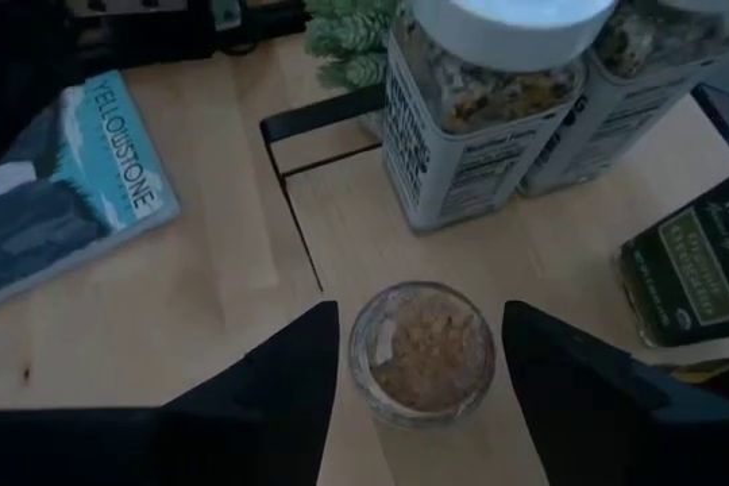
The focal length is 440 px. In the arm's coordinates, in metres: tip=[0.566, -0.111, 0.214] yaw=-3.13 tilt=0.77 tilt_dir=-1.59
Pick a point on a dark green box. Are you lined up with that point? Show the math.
Dark green box: pixel (720, 263)
Where the gripper would land if lowered vertically: (388, 391)
Offset right in the picture ≈ 0.084 m
Offset up in the picture ≈ 0.017 m
Picture right, in the arm's axes = (cos(yaw), sin(yaw)) = (cos(-3.13), sin(-3.13)) = (-1.000, -0.012)
Picture up, in the arm's axes = (-sin(yaw), cos(yaw)) = (0.012, -1.000)
Move = offset right · picture right + offset up · picture up = 0.084 · (-1.000, -0.012) + 0.017 · (0.012, -1.000) = (-0.084, -0.018) m
New position = tip + move = (0.566, -0.111) + (-0.084, -0.018) = (0.482, -0.129) m
Distance to move = √((-0.084)² + (-0.018)²) = 0.086 m
Lined up (within 0.02 m)? 0.086 ≥ 0.02, so no
